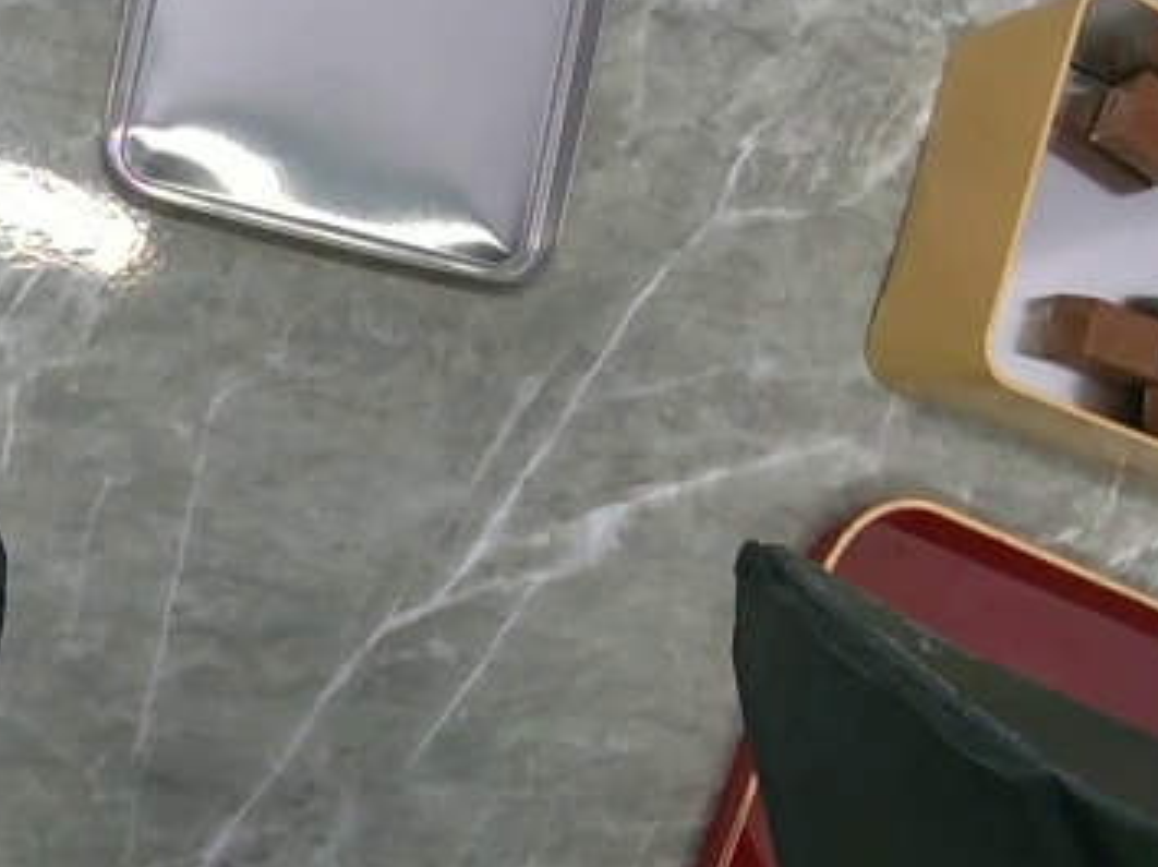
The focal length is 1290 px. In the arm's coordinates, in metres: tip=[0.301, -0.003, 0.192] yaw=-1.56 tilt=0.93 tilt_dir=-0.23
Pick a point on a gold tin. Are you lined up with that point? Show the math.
Gold tin: at (960, 240)
Going straight down, the gripper lands at: (172, 489)
Error right in the picture ≈ 0.210 m
Error up in the picture ≈ 0.071 m
Picture right, in the arm's axes = (cos(yaw), sin(yaw)) = (cos(-1.56), sin(-1.56)) = (0.011, -1.000)
Picture up, in the arm's axes = (-sin(yaw), cos(yaw)) = (1.000, 0.011)
Move = error right × picture right + error up × picture up = 0.210 × (0.011, -1.000) + 0.071 × (1.000, 0.011) = (0.073, -0.209) m
New position = tip + move = (0.301, -0.003) + (0.073, -0.209) = (0.374, -0.212) m
Distance to move = √(0.073² + (-0.209)²) = 0.221 m
Lined up (within 0.02 m)? 0.221 ≥ 0.02, so no
